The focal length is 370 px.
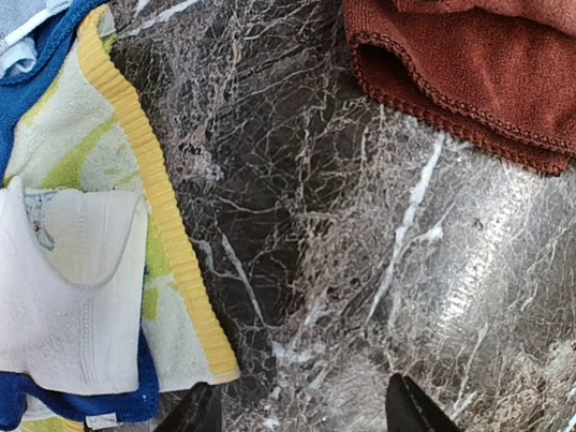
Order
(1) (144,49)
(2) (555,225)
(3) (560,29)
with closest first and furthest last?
(3) (560,29) → (2) (555,225) → (1) (144,49)

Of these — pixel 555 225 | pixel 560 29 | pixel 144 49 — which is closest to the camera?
pixel 560 29

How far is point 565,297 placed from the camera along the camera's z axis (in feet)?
0.474

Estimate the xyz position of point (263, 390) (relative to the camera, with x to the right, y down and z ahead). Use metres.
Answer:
(-0.013, 0.087, 0.170)

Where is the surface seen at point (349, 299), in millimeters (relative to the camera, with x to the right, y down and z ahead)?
(27, 37, 160)

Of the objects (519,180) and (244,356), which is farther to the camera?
(244,356)

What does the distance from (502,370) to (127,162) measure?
8.38 inches

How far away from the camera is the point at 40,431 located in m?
0.184

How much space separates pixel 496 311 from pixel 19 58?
27.4cm

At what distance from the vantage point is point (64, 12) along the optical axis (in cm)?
15.6

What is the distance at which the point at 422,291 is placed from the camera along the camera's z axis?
15.5 cm

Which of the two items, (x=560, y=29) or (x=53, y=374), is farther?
(x=53, y=374)

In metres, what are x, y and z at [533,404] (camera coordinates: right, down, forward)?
(0.131, 0.103, 0.150)

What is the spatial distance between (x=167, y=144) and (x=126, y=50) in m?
0.059

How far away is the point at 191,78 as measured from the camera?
16.4 cm

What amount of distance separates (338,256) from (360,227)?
16mm

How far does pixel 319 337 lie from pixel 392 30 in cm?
13.7

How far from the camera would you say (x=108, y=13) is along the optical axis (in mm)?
151

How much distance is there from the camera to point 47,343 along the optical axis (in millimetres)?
151

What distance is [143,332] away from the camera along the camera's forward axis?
17.3 centimetres

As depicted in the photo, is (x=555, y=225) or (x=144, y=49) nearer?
(x=555, y=225)

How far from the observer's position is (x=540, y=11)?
0.357ft
